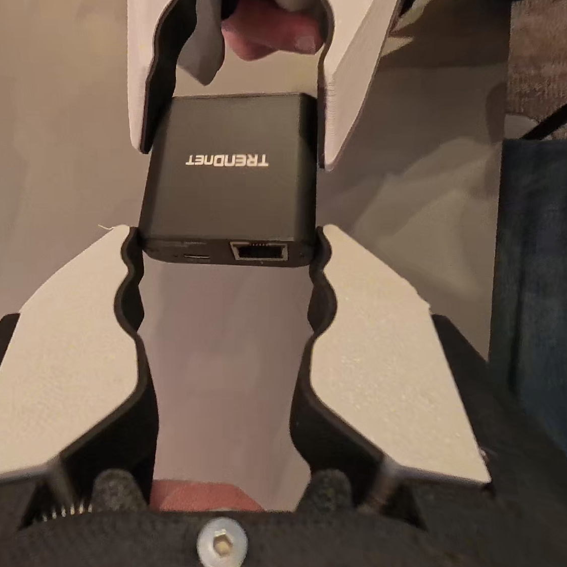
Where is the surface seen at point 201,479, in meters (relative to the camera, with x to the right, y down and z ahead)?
(-0.053, 0.121, 0.254)

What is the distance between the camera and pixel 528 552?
5.9cm

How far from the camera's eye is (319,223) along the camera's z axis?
0.277m

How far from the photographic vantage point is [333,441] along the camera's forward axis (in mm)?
70

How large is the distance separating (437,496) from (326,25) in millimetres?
121

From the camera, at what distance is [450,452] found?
69 mm

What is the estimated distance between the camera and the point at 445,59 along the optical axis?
29.3 centimetres

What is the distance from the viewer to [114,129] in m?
0.290

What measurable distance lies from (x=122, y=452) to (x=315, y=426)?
0.034m

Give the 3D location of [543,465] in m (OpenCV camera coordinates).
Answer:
(0.038, 0.027, 0.069)

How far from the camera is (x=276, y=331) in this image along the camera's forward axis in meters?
0.267

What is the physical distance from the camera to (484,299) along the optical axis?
26.9 cm

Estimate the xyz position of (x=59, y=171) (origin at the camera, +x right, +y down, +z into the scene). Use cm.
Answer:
(-17.2, -8.5, 28.5)

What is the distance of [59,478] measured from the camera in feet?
0.192

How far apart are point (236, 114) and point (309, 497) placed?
0.105 m

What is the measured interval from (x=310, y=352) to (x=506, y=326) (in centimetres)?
25.2
